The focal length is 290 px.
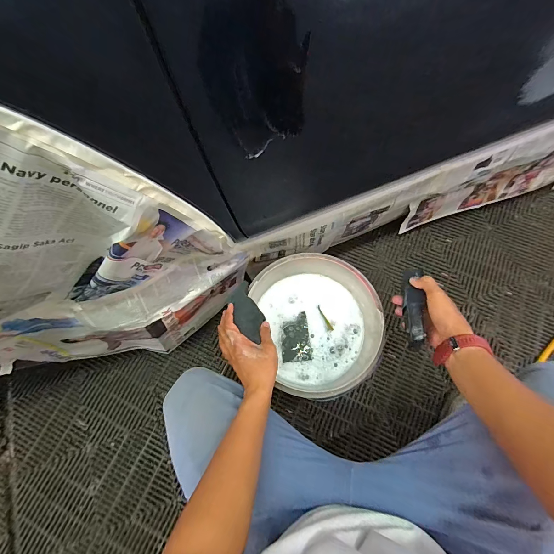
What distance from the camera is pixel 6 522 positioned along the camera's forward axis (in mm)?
745

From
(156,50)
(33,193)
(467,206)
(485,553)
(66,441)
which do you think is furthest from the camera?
(467,206)

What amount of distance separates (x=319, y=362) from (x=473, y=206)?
733mm

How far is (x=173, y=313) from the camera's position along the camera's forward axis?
0.63m

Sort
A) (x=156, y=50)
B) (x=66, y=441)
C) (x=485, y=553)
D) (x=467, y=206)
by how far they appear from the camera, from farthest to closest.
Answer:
(x=467, y=206), (x=66, y=441), (x=485, y=553), (x=156, y=50)

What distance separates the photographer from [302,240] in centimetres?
68.4

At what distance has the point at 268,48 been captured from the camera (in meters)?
0.25

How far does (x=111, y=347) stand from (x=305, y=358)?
0.47m

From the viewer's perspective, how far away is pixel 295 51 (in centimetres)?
25.7

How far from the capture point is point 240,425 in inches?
17.83

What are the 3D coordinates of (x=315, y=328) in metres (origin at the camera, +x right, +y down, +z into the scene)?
(0.095, 0.125, 0.700)

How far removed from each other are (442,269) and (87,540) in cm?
126.2

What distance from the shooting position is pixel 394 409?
82.4cm

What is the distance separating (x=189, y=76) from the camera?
0.795ft

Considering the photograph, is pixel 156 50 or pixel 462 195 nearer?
pixel 156 50

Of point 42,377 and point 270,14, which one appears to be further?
point 42,377

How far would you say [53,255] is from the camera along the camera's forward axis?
356mm

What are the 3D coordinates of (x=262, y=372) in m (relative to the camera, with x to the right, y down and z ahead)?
(-0.026, 0.169, 0.504)

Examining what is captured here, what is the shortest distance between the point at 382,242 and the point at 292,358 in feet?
1.76

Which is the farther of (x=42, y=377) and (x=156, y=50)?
(x=42, y=377)

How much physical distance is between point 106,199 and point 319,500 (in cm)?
51.3

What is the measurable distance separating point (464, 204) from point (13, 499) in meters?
1.54

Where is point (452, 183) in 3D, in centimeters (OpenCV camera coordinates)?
(42.6, -22.8, 69.5)
